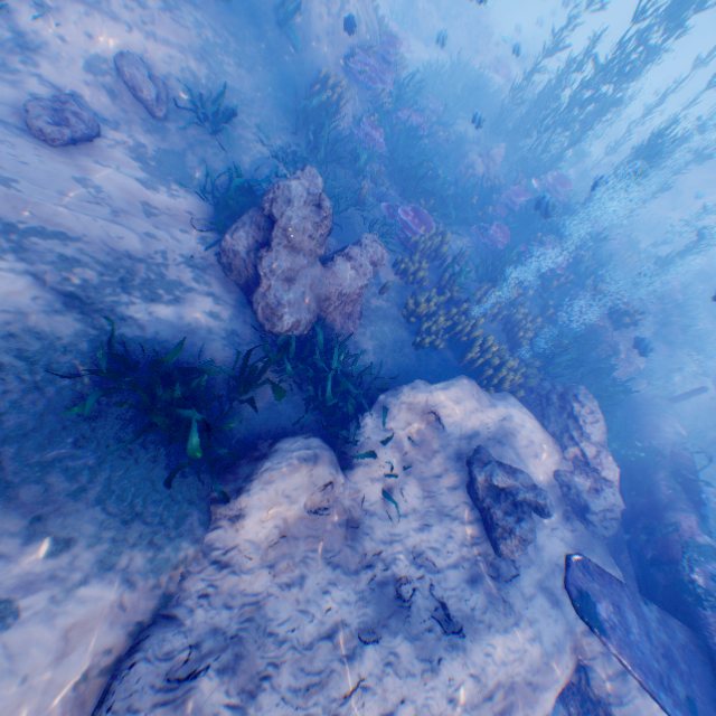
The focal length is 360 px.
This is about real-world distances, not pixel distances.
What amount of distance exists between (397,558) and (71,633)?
3.77m

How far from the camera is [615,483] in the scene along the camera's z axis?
725 centimetres

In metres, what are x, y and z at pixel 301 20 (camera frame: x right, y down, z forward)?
(-1.59, -9.50, 10.09)

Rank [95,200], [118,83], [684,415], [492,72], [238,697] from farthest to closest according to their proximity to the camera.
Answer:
[492,72] > [684,415] > [118,83] > [95,200] > [238,697]

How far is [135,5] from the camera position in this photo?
24.4 ft

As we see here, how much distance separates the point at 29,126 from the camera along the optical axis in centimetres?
589

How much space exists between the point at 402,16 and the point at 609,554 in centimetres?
2730

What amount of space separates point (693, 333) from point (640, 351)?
1171 centimetres

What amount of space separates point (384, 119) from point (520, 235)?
622 cm

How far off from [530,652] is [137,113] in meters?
11.8

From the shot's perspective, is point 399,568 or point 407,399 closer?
point 399,568

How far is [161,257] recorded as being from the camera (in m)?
5.87

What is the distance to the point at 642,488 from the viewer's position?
7766mm

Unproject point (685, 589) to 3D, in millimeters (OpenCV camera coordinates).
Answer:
(5220, 3685, 5711)

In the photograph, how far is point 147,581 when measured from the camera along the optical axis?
12.1 ft

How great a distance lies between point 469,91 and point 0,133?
18.8 metres

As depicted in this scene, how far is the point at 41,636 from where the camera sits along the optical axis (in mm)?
3045

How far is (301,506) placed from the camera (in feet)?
15.4

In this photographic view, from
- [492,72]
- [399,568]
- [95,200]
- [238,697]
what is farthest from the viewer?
[492,72]

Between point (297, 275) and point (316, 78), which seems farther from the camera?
point (316, 78)

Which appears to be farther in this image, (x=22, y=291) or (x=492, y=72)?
(x=492, y=72)

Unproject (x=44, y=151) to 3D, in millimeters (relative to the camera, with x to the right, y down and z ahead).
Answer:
(-5081, -3342, 5797)

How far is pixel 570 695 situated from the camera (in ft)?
19.2
